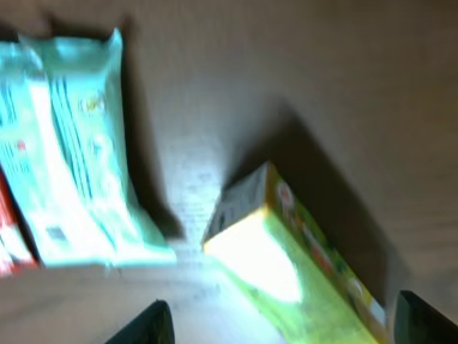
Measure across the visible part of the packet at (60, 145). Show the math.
True size ≈ 12.1 cm
Edges: (35, 39), (89, 262)
Apparent size = sqrt((89 - 35)^2 + (262 - 39)^2) = 229 px
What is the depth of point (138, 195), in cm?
22.8
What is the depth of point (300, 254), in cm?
18.0
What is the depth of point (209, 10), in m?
0.187
